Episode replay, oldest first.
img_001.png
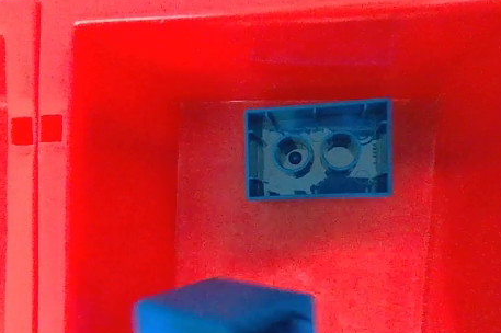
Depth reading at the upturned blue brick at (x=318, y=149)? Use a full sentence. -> Seen from the camera, the upturned blue brick at (x=318, y=149) lies at a depth of 144 millimetres.
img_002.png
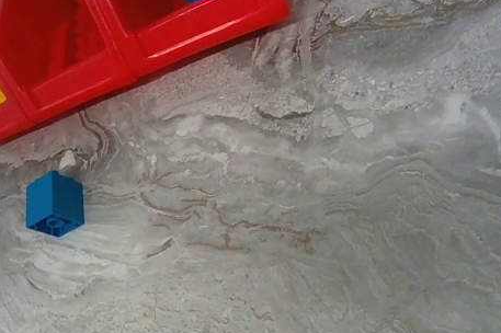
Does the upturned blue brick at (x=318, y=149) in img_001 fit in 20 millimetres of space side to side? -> no
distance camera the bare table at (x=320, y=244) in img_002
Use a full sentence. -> The bare table at (x=320, y=244) in img_002 appears at a camera distance of 233 millimetres.
